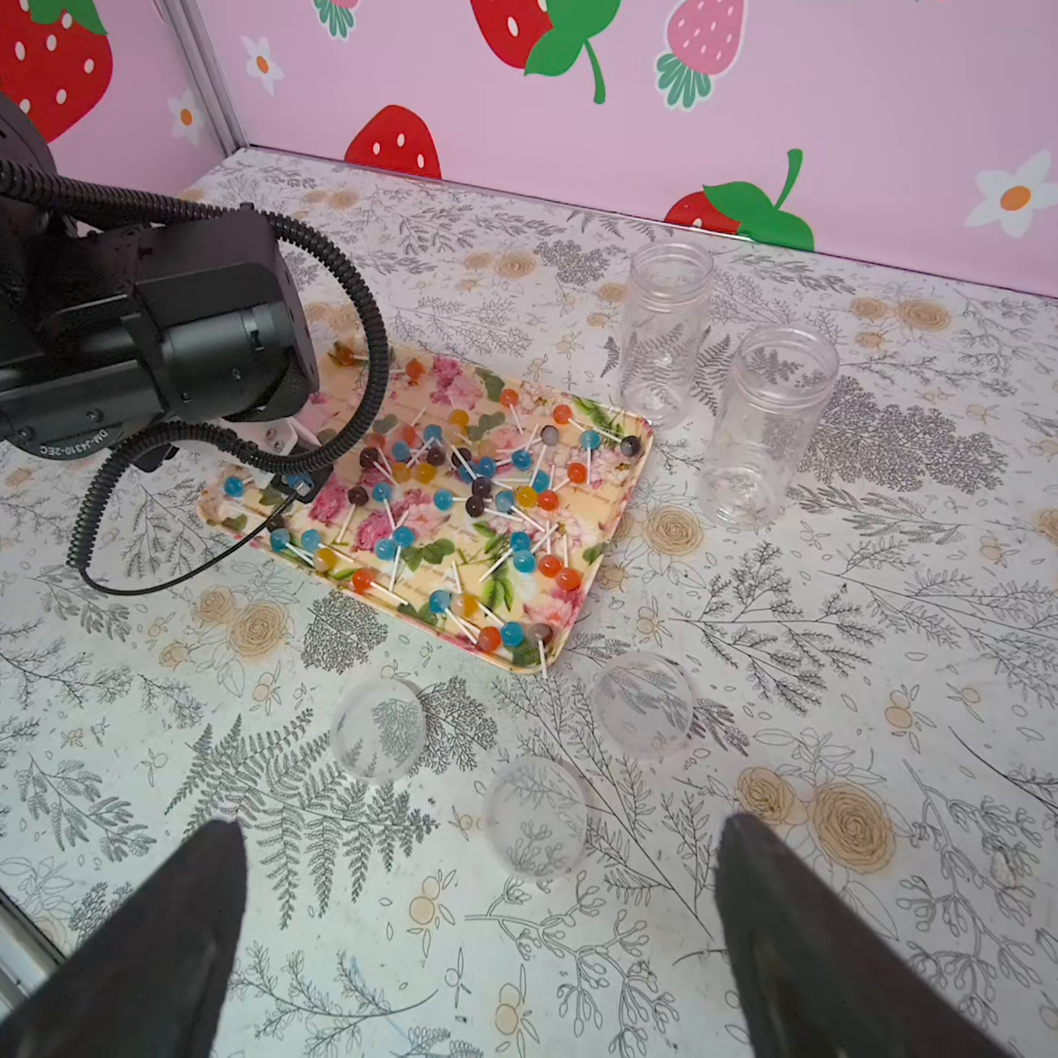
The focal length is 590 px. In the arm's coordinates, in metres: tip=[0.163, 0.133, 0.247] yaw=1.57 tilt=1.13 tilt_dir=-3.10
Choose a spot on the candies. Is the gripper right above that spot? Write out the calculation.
Candies: at (478, 509)
Going straight down, the gripper lands at: (527, 965)
Gap right in the image ≈ -0.022 m
Gap up in the image ≈ 0.248 m
Image right, in the arm's axes = (cos(yaw), sin(yaw)) = (cos(1.57), sin(1.57)) = (0.001, 1.000)
Image up, in the arm's axes = (-sin(yaw), cos(yaw)) = (-1.000, 0.001)
Move = gap right × image right + gap up × image up = -0.022 × (0.001, 1.000) + 0.248 × (-1.000, 0.001) = (-0.248, -0.022) m
Target = tip + move = (0.163, 0.133) + (-0.248, -0.022) = (-0.085, 0.111) m
Length of the move = √((-0.248)² + (-0.022)²) = 0.249 m
Lined up (within 0.02 m)? 0.249 ≥ 0.02, so no
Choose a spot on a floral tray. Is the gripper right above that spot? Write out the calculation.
Floral tray: at (637, 438)
Going straight down, the gripper lands at: (527, 965)
Gap right in the image ≈ 0.097 m
Gap up in the image ≈ 0.299 m
Image right, in the arm's axes = (cos(yaw), sin(yaw)) = (cos(1.57), sin(1.57)) = (0.001, 1.000)
Image up, in the arm's axes = (-sin(yaw), cos(yaw)) = (-1.000, 0.001)
Move = gap right × image right + gap up × image up = 0.097 × (0.001, 1.000) + 0.299 × (-1.000, 0.001) = (-0.299, 0.097) m
Target = tip + move = (0.163, 0.133) + (-0.299, 0.097) = (-0.136, 0.230) m
Length of the move = √((-0.299)² + 0.097²) = 0.314 m
Lined up (within 0.02 m)? 0.314 ≥ 0.02, so no
